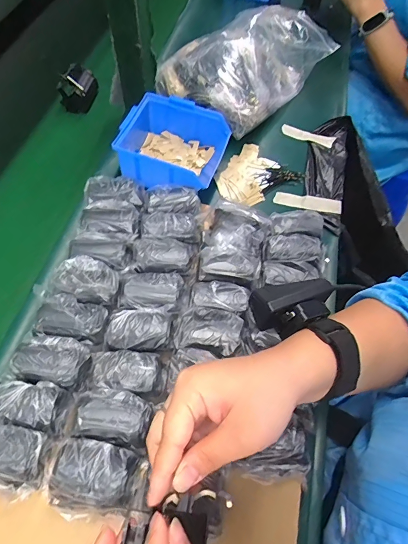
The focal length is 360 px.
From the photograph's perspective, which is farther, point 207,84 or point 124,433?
point 207,84

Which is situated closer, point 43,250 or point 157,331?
point 157,331

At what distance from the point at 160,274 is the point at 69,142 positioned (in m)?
0.32

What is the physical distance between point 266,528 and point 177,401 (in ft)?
0.62

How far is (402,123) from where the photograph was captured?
823mm

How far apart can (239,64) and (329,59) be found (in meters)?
0.19

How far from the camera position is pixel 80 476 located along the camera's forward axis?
0.30 metres

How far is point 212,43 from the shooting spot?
56.2cm

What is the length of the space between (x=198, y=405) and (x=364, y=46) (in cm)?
85.2

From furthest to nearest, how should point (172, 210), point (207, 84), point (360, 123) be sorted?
point (360, 123), point (207, 84), point (172, 210)

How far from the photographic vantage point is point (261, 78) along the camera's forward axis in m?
0.57

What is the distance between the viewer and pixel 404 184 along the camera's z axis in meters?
1.02

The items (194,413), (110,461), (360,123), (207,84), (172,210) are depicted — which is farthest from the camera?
(360,123)

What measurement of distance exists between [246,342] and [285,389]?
0.437 feet

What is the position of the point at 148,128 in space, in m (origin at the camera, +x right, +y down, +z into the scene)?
(-0.085, -0.222, 0.555)

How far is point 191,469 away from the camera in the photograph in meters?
0.23

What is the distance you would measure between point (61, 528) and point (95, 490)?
0.06 metres

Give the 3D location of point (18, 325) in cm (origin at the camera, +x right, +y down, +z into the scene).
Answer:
(-21.3, 6.1, 41.0)

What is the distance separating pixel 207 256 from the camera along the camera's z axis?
41.6 cm

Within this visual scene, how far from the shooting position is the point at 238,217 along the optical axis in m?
0.45

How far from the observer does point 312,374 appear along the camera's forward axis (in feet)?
0.83

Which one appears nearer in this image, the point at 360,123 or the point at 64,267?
the point at 64,267

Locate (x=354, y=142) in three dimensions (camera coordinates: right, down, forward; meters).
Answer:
(0.254, -0.218, 0.602)
